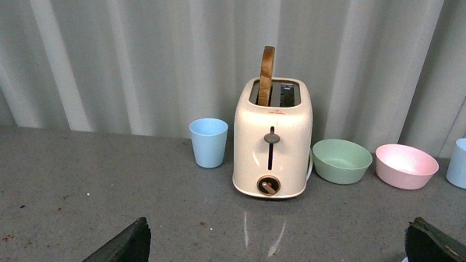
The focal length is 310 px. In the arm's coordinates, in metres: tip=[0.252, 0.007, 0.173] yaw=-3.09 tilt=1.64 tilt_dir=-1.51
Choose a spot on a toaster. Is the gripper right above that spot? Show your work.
Toaster: at (273, 132)
Where the gripper would land: below the picture
Error right in the picture ≈ 0.030 m
Error up in the picture ≈ 0.361 m
Picture right, in the arm's axes = (cos(yaw), sin(yaw)) = (cos(-3.09), sin(-3.09)) = (-0.999, -0.052)
Picture up, in the arm's axes = (-sin(yaw), cos(yaw)) = (0.052, -0.999)
Move = error right × picture right + error up × picture up = 0.030 × (-0.999, -0.052) + 0.361 × (0.052, -0.999) = (-0.011, -0.362) m
New position = tip + move = (0.252, 0.007) + (-0.011, -0.362) = (0.241, -0.355) m
Length of the move = √((-0.011)² + (-0.362)²) = 0.362 m
Lined up (within 0.02 m)? 0.362 ≥ 0.02, so no
